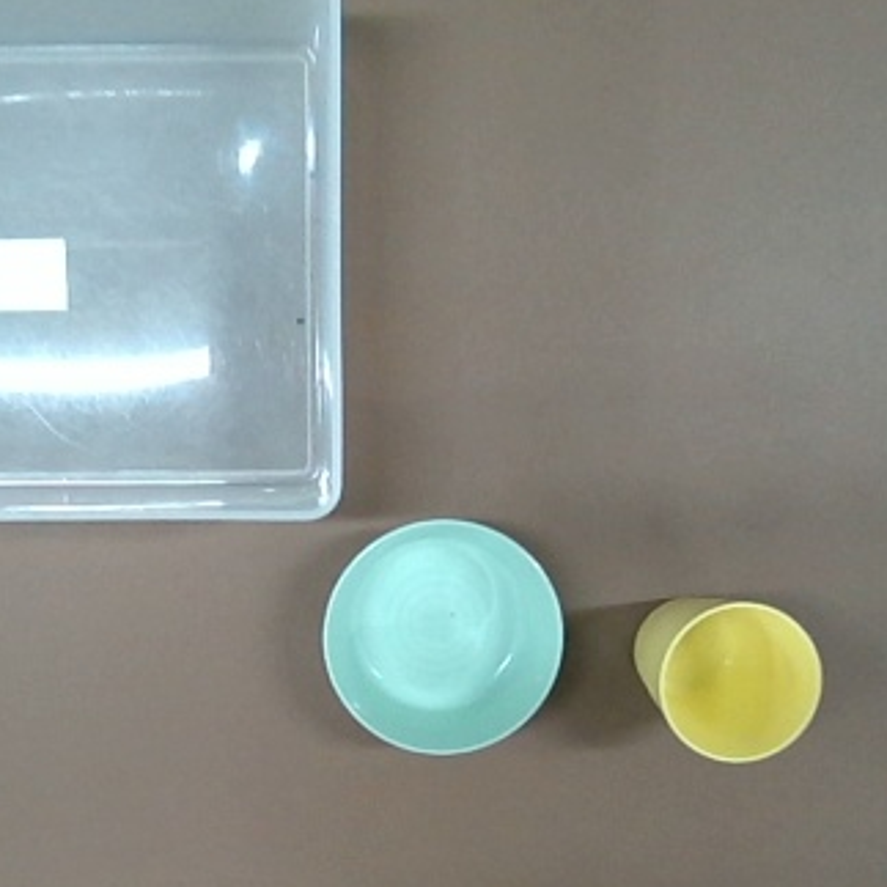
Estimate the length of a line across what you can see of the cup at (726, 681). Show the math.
Real span ≈ 8.5 cm
Opposite edges: (726, 600), (726, 762)
Apparent span = 762 − 600 = 162 px
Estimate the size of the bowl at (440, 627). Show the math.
Real span ≈ 12.2 cm
Opposite edges: (325, 637), (561, 637)
Apparent span = 561 − 325 = 236 px
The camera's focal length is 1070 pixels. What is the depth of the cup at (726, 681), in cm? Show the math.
Depth = focal length × real span ÷ apparent span = 1070 × 8.5 ÷ 162 = 56.1 cm
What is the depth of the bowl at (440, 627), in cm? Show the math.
Depth = focal length × real span ÷ apparent span = 1070 × 12.2 ÷ 236 = 55.3 cm
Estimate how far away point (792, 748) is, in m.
0.587
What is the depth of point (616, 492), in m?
0.563
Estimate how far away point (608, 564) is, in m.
0.570
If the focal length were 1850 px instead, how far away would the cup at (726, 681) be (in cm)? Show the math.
Depth = focal length × real span ÷ apparent span = 1850 × 8.5 ÷ 162 = 97.1 cm
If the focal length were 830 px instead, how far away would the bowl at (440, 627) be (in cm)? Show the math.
Depth = focal length × real span ÷ apparent span = 830 × 12.2 ÷ 236 = 42.9 cm
